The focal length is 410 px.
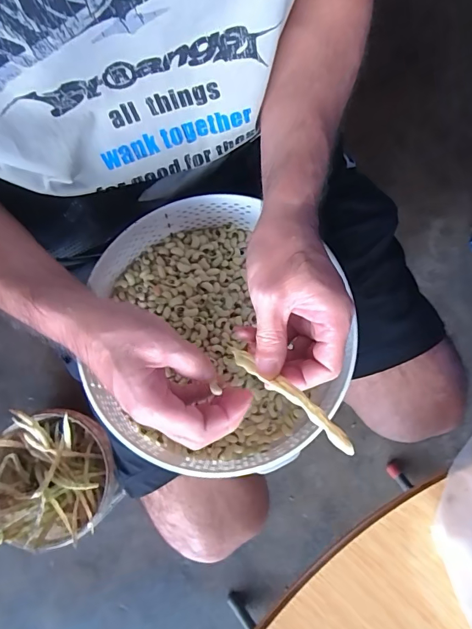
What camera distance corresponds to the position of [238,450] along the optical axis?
14.31 inches

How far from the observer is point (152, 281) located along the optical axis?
0.392 metres

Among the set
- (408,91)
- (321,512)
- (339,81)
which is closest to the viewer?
(339,81)

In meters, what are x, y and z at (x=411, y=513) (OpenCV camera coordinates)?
(0.131, 0.149, 0.303)

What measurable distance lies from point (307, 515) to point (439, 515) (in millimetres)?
543

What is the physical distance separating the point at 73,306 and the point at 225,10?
220 millimetres

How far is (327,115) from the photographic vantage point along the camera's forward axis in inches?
12.32

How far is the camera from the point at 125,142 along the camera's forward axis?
1.115ft

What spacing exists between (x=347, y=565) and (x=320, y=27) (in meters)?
0.413

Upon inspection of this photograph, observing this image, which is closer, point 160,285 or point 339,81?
point 339,81

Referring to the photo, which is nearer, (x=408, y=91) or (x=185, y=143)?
(x=185, y=143)

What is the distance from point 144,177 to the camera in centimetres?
35.9

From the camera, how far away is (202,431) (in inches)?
11.00

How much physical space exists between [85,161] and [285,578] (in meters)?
0.741

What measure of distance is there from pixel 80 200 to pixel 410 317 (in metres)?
0.322

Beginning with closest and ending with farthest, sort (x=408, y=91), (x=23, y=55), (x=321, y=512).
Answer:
(x=23, y=55), (x=321, y=512), (x=408, y=91)

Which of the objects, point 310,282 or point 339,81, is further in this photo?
point 339,81

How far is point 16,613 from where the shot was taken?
74.9cm

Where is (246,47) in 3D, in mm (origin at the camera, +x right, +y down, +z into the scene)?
(7, -191, 290)

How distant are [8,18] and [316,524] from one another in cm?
82.9

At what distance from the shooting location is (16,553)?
0.752 m

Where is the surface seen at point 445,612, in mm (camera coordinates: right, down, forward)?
(150, 214, 292)

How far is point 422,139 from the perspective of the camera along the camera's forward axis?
0.993 m
